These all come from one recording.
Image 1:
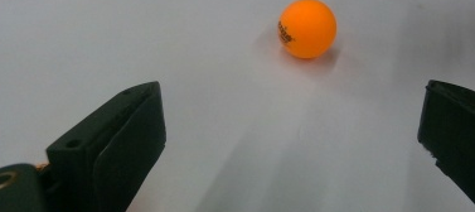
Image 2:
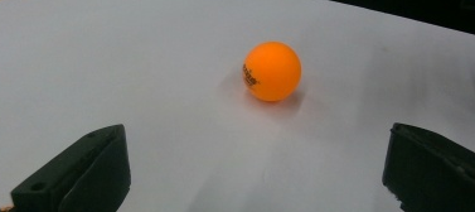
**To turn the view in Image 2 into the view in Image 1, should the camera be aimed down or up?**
Down

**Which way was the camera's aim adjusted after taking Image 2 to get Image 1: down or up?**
Down

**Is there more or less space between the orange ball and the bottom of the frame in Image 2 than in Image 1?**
Less

